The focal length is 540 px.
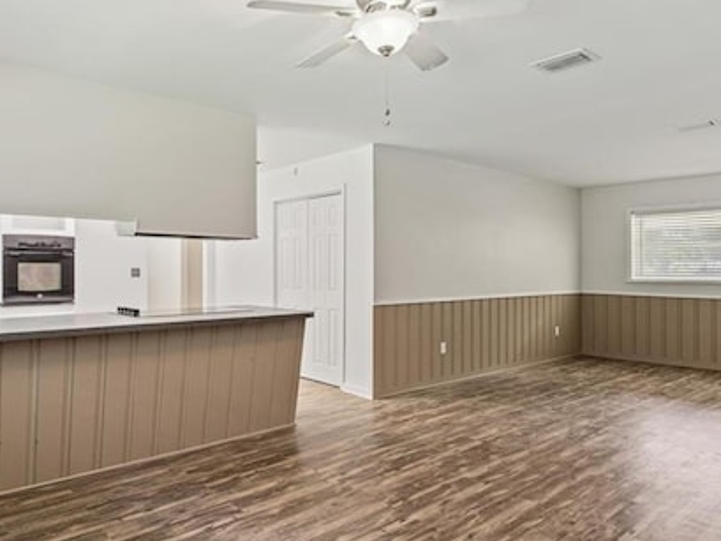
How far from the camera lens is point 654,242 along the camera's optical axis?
297 inches

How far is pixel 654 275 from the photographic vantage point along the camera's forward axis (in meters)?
7.55

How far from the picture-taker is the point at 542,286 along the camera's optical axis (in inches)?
294

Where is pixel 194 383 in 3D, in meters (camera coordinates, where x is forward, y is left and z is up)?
(3.57, 1.12, -0.76)

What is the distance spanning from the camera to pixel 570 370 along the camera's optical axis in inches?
269

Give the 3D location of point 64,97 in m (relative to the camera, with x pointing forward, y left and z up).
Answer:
(3.21, 1.85, 1.08)

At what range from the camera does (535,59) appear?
3.18 metres

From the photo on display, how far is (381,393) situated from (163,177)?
288cm

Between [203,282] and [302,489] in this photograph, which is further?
[203,282]

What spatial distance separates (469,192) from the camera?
250 inches

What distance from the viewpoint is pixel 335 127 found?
15.0ft

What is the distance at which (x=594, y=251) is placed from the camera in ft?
26.4

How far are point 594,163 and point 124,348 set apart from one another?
5370 mm

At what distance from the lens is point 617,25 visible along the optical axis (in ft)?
9.08

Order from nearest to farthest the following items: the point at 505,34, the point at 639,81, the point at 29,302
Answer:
the point at 505,34
the point at 639,81
the point at 29,302

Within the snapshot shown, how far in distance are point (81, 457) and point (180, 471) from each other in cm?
58

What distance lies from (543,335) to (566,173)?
2119mm

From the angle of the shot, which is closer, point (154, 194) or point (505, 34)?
point (505, 34)

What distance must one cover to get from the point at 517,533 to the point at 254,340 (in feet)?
6.88

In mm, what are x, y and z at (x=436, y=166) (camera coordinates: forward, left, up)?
(5910, -796, 1124)

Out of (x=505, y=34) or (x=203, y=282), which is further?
(x=203, y=282)

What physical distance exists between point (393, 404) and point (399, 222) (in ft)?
5.78

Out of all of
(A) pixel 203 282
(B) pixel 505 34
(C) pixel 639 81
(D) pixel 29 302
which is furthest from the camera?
(A) pixel 203 282
